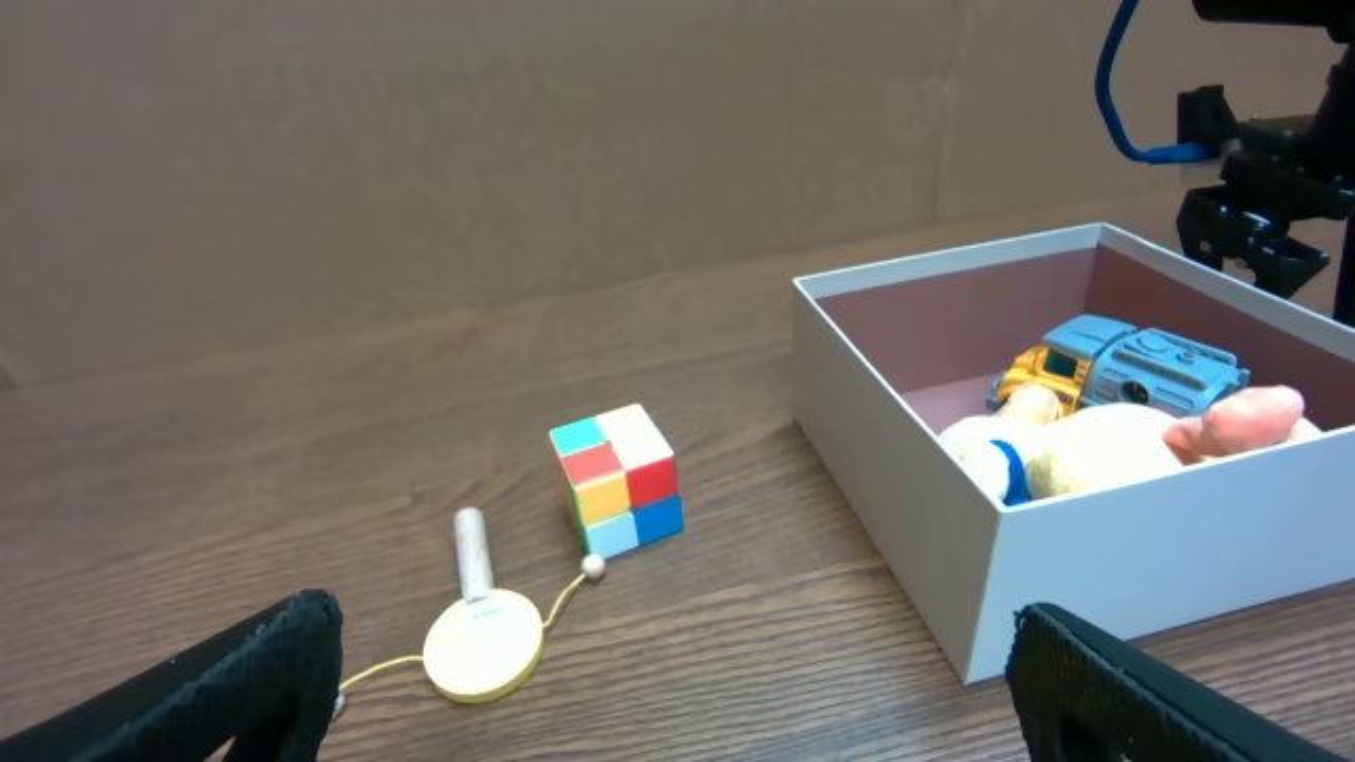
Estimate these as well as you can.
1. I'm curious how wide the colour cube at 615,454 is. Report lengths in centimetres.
roughly 5.0 cm
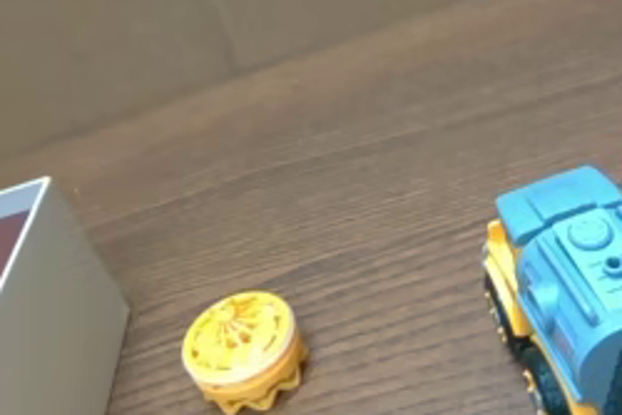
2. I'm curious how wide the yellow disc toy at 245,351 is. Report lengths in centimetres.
roughly 4.9 cm
